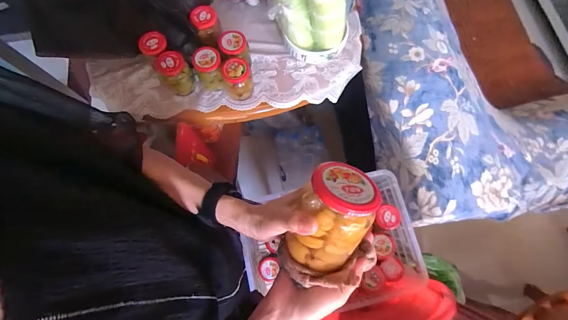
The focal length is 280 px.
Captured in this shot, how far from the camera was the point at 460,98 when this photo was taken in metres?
0.819

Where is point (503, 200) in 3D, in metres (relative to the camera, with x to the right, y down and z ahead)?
(0.641, 0.118, 0.803)

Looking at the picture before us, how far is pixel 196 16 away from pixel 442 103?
734 mm

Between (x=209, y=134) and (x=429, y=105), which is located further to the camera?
(x=209, y=134)

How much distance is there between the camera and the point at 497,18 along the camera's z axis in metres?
1.414

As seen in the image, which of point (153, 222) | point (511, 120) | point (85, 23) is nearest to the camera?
point (153, 222)

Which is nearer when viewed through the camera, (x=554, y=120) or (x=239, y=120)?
(x=239, y=120)

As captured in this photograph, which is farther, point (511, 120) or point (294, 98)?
point (511, 120)

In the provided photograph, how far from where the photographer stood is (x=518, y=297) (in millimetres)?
1443

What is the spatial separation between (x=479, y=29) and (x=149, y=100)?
5.274 ft

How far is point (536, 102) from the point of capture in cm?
113.8

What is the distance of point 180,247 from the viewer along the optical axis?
0.310m

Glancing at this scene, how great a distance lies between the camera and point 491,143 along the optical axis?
0.845 metres

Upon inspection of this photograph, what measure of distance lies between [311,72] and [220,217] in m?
0.614

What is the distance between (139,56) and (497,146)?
1.142 m

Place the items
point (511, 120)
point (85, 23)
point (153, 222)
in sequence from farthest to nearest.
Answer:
point (511, 120), point (85, 23), point (153, 222)

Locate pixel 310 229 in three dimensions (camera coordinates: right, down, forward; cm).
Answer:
(2.6, 6.6, 26.3)

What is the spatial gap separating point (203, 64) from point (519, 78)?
1506 millimetres

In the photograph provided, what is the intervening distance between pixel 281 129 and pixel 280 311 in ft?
3.918

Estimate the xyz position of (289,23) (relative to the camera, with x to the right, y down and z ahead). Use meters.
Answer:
(0.015, -0.360, 0.725)

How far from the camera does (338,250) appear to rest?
0.286 meters

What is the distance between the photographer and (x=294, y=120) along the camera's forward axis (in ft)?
4.631

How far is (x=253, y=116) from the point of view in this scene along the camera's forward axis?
825 mm
